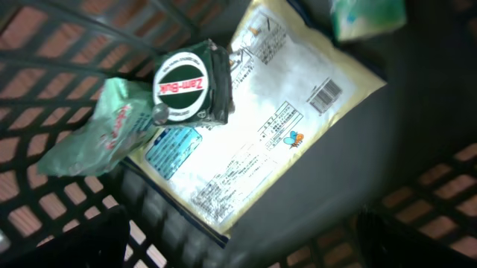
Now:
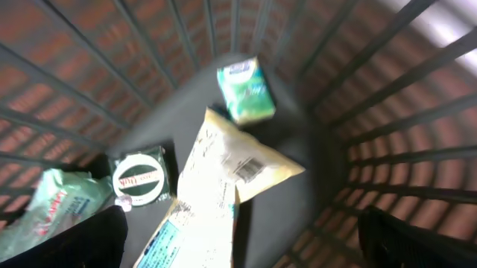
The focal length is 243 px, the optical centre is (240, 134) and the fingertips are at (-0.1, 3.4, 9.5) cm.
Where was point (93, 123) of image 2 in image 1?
[153, 21]
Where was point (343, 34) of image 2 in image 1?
out of view
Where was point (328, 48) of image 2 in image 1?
out of view
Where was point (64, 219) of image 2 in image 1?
[130, 135]
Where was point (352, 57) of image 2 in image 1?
out of view
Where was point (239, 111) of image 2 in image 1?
[351, 18]
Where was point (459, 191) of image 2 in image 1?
out of view
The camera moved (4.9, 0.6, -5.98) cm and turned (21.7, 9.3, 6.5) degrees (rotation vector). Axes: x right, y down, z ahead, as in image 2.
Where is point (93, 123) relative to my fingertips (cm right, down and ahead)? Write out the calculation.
Same point in image 1: (153, 21)
Lens distortion: small, but the shift is too small to rely on once the turn is undone
Depth by eye ≈ 23.4 cm
Right of the camera ≈ -14.3 cm
Down from the camera ≈ -1.1 cm
From the fingertips = (right, down, depth) - fingertips = (-14.3, -1.1, 23.4) - (-0.1, 3.4, 9.5) = (-14.2, -4.5, 13.9) cm
Between the fingers? no
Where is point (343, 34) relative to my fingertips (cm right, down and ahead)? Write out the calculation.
Same point in image 1: out of view, so can't triangulate
Depth by eye ≈ 19.5 cm
Right of the camera = (x - centre x) · depth / focal length = (343 - 240) · 19.5 / 243 = 8.3 cm
Down from the camera = (y - centre y) · depth / focal length = (34 - 134) · 19.5 / 243 = -8.0 cm
From the fingertips = (right, down, depth) - fingertips = (8.3, -8.0, 19.5) - (-0.1, 3.4, 9.5) = (8.4, -11.4, 10.0) cm
Between the fingers? no
